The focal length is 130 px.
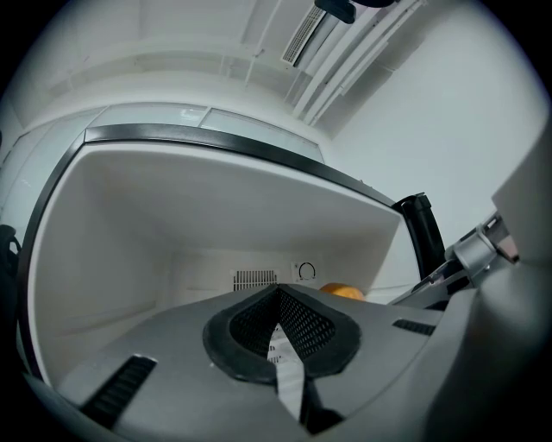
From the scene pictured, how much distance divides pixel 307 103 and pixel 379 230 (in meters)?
1.603

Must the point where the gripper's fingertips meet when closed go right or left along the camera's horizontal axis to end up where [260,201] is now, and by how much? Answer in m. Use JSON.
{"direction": "left", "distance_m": 0.021}

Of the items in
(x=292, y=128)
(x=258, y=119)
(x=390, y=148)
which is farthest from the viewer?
(x=292, y=128)

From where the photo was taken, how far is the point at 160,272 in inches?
6.38

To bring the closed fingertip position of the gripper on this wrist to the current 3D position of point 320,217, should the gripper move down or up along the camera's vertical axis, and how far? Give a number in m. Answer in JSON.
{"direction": "up", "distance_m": 0.056}

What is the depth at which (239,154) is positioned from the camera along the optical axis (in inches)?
2.90

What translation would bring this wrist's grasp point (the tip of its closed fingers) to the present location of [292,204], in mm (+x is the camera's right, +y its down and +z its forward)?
(6, -67, 2)

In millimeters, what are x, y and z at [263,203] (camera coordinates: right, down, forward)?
(-11, -14, 108)

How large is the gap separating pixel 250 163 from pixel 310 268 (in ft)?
0.916

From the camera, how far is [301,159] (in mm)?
95

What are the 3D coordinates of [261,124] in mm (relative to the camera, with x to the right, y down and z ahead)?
(-128, -825, 972)

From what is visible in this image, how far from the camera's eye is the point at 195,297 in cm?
18.5

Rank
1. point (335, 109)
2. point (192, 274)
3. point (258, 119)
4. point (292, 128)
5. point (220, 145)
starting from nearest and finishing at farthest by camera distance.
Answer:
point (220, 145) < point (192, 274) < point (258, 119) < point (292, 128) < point (335, 109)

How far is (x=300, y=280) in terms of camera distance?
27.1cm

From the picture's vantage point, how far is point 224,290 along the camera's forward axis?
21.0cm

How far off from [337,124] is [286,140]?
2.849 feet

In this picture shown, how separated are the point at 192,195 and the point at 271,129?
1184mm

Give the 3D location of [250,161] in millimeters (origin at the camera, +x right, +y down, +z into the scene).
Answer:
(-16, -36, 75)

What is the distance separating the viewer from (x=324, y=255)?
12.16 inches

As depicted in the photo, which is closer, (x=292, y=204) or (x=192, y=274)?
(x=292, y=204)

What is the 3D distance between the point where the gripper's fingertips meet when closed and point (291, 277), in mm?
173

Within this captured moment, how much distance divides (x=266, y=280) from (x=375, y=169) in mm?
1184

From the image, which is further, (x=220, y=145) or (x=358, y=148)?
(x=358, y=148)

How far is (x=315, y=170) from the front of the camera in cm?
9.6

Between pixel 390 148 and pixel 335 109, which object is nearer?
pixel 390 148

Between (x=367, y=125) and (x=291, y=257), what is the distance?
1.448 metres

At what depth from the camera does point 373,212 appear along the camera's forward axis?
0.446 ft
